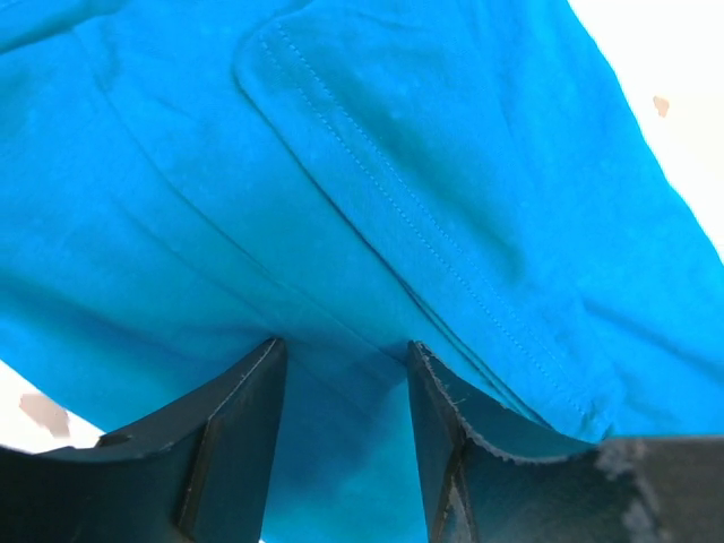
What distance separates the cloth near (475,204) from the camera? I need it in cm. 15.7
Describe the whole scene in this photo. A bright blue piece of fabric with stitched hems lies loosely folded on a white surface, filling most of the view. Two dark gripper fingers reach in from the bottom edge, over the fabric. A few small brownish marks show on the white surface.
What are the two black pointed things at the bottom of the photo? Gripper fingers
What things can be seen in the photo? A blue piece of fabric, a white surface with small brownish marks, and two black gripper fingers.
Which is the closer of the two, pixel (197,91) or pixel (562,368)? pixel (197,91)
